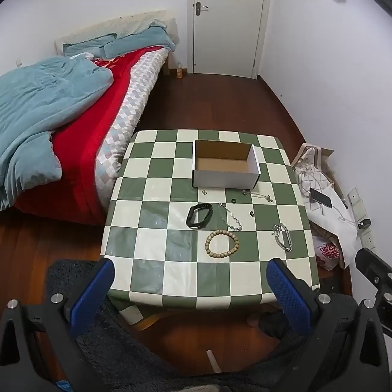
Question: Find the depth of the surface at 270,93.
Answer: Maybe 183.0cm.

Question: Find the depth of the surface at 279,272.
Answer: Maybe 9.3cm.

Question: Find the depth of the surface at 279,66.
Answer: Maybe 146.8cm.

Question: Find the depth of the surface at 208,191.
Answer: Maybe 52.4cm.

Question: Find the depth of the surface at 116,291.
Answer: Maybe 36.1cm.

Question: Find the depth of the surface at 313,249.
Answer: Maybe 43.5cm.

